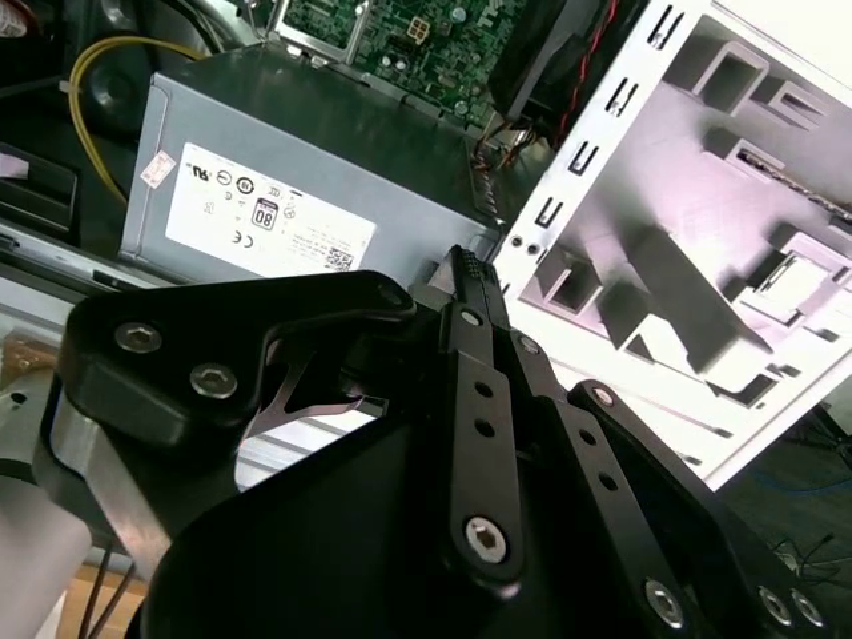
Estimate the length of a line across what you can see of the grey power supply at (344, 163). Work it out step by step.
True size ≈ 14.9 cm
Edge pixels: (137, 161), (467, 165)
Size in pixels = √((467 − 137)² + (165 − 161)²) = 330 px
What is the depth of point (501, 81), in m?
0.24
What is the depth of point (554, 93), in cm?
18.3
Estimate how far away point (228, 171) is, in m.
0.20
